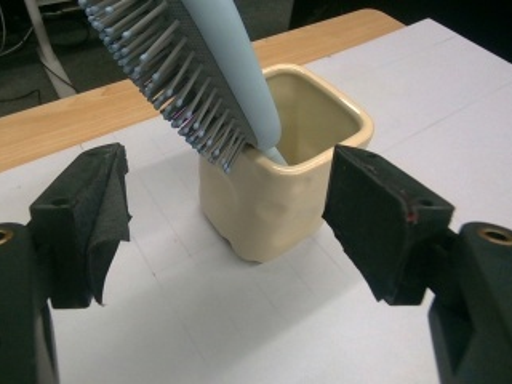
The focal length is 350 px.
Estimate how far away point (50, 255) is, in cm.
7.7
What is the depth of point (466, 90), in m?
0.41
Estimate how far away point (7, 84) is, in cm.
142.7
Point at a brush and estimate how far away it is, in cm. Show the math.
Location: (178, 44)
Endpoints: (150, 102), (249, 39)
Size in pixels = sqrt((249 - 150)^2 + (102 - 39)^2) = 117 px
Actual size: about 4.3 cm
Depth = focal length * actual size / size in pixels = 350 * 4.3 / 117 = 12.9 cm
